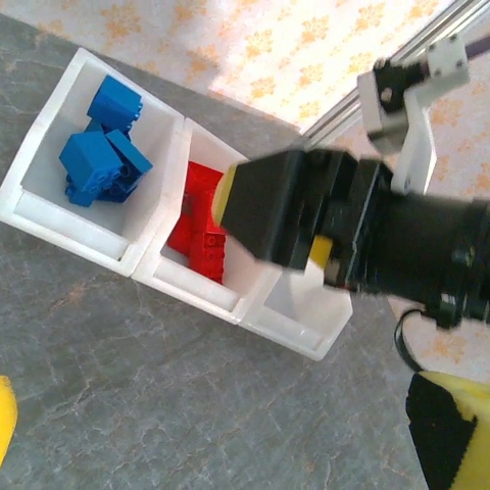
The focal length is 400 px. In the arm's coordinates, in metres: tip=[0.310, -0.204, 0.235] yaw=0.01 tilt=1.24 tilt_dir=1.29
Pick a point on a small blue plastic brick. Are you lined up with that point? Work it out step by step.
Small blue plastic brick: at (116, 106)
Where the gripper would land if lowered vertically: left of the picture
Error right in the picture ≈ 0.004 m
Error up in the picture ≈ 0.305 m
Picture right, in the arm's axes = (cos(yaw), sin(yaw)) = (cos(0.01), sin(0.01)) = (1.000, 0.010)
Picture up, in the arm's axes = (-sin(yaw), cos(yaw)) = (-0.010, 1.000)
Move = error right · picture right + error up · picture up = 0.004 · (1.000, 0.010) + 0.305 · (-0.010, 1.000) = (0.001, 0.305) m
Goal = tip + move = (0.310, -0.204) + (0.001, 0.305) = (0.311, 0.101) m
Distance to move = √(0.001² + 0.305²) = 0.305 m
Lined up (within 0.02 m)? 0.305 ≥ 0.02, so no
